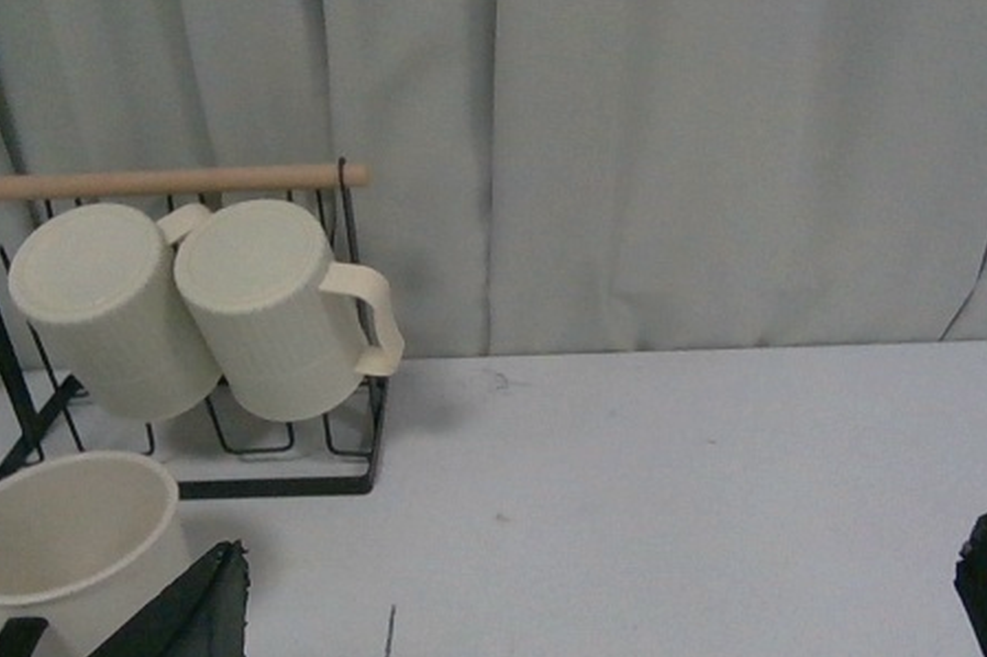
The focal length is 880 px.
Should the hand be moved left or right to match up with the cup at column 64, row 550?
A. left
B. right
A

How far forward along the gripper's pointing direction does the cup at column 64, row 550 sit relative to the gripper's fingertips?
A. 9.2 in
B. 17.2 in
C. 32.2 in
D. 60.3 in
A

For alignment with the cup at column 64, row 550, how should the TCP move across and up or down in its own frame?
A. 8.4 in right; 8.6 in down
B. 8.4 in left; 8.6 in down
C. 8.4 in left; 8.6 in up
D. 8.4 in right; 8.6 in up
B

